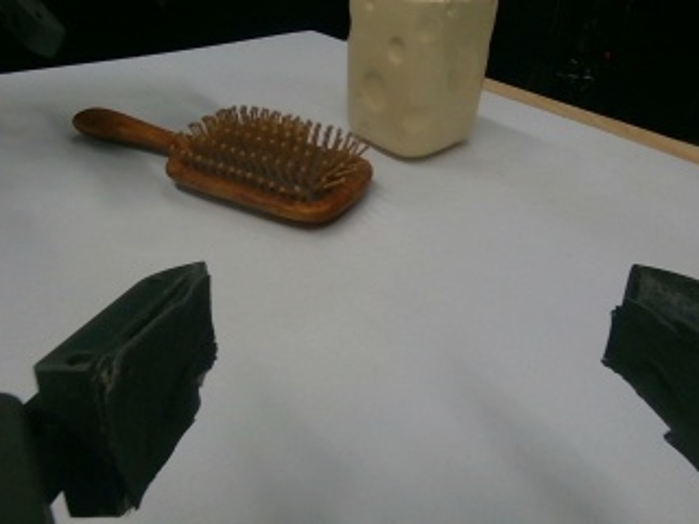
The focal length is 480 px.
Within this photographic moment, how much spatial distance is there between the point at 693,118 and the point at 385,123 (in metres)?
1.560

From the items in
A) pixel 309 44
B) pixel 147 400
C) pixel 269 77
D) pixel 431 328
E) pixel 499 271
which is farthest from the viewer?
pixel 309 44

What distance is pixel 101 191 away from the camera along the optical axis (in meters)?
0.312

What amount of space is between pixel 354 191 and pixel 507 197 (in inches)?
4.26

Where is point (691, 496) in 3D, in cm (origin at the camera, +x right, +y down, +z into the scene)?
(11.8, 8.1, 15.9)

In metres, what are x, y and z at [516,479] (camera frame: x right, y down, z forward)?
(0.059, 0.076, 0.164)

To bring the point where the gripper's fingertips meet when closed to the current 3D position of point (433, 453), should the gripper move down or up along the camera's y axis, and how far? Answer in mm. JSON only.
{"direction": "down", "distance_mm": 63}

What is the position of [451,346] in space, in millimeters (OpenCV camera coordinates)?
(46, 38, 212)

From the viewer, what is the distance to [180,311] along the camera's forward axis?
7.7 centimetres

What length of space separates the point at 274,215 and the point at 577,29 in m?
1.879

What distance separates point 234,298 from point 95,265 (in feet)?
0.266

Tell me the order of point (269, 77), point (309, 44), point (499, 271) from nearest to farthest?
1. point (499, 271)
2. point (269, 77)
3. point (309, 44)

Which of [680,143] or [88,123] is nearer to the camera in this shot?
[88,123]

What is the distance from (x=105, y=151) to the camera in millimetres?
356

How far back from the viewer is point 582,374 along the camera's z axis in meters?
0.201

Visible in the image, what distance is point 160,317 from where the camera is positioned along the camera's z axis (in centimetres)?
7.2

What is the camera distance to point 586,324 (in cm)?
22.4

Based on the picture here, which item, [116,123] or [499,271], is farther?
[116,123]

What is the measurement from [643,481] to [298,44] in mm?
586

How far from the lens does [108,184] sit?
0.319m

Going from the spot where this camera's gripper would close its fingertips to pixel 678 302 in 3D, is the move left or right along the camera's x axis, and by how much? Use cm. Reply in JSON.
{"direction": "right", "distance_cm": 4.2}

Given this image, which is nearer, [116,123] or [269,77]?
[116,123]

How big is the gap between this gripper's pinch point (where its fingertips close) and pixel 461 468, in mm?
91

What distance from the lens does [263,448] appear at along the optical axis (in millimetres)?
172

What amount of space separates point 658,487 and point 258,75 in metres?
0.486

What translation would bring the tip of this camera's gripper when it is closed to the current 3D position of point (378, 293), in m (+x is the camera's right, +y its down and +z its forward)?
(0.003, 0.010, 0.127)

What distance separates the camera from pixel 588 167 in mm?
358
